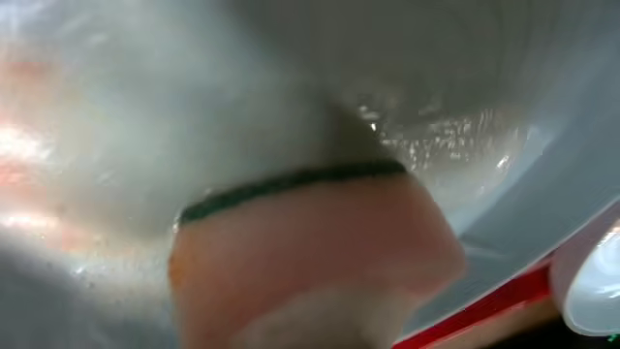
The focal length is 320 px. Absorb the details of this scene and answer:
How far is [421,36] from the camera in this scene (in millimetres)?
65

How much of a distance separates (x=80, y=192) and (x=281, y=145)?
4.1cm

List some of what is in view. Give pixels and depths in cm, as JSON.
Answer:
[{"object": "wet plate", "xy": [465, 88], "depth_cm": 7.9}, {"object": "sponge", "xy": [310, 256], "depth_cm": 7.3}]

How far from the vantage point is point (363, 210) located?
0.264 feet

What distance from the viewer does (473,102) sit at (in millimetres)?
83

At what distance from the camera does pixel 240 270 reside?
0.07 m

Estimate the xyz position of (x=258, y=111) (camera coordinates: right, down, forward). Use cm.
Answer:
(-1.1, -1.3, 6.4)

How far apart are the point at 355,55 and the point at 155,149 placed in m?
0.04

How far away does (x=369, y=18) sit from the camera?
0.193ft

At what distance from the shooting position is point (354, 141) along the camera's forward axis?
77 mm

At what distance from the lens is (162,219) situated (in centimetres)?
7.3

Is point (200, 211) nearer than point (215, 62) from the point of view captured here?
No

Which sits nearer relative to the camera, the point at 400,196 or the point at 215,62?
the point at 215,62

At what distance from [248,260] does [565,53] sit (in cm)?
9.4

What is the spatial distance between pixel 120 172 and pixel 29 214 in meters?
0.02

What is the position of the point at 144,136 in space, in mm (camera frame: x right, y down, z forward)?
(-31, -7, 59)

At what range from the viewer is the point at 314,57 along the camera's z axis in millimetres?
60
